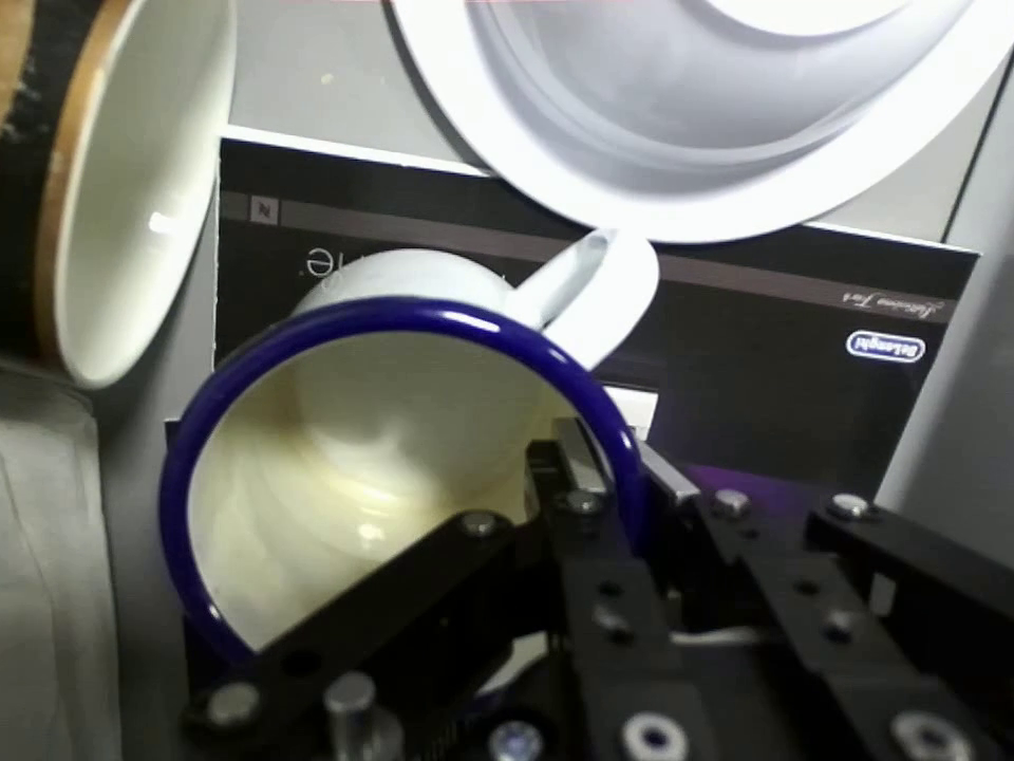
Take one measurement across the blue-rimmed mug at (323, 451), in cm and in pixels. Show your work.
Actual span ≈ 9.6 cm
Opposite edges: (160, 502), (589, 369)
Apparent span = sqrt((589 - 160)^2 + (502 - 369)^2) = 449 px
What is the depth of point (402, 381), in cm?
19.3
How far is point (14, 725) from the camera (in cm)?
23.5
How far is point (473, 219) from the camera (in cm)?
19.5
